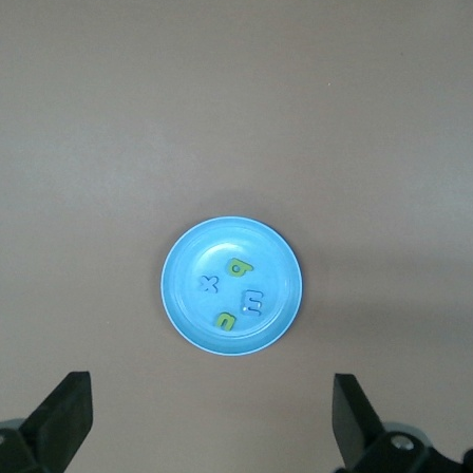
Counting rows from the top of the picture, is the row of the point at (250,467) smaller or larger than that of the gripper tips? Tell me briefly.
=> The row number is larger for the point at (250,467).
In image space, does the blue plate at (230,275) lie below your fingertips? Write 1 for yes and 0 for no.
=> 0.
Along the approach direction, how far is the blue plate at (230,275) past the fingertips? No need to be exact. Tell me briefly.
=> 43 centimetres ahead.
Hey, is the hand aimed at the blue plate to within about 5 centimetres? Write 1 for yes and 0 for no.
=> 1
